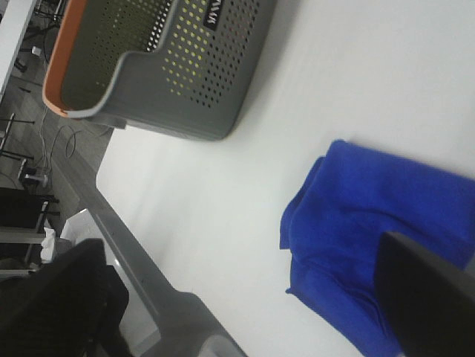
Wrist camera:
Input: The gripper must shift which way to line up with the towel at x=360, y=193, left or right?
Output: Right.
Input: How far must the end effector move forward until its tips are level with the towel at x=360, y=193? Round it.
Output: 19 cm.
